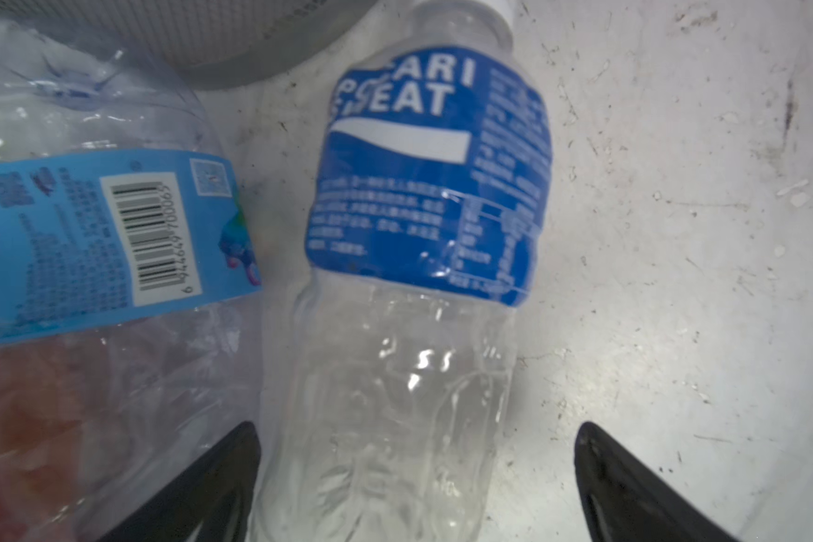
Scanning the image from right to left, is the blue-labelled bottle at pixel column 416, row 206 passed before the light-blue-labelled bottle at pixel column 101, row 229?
yes
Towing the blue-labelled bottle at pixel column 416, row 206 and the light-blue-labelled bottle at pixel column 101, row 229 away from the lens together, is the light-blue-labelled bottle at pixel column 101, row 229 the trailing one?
no
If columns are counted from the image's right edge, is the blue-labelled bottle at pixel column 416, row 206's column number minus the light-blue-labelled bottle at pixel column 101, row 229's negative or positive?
negative
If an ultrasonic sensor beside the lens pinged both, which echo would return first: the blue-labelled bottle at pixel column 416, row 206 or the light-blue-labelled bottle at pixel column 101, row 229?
the blue-labelled bottle
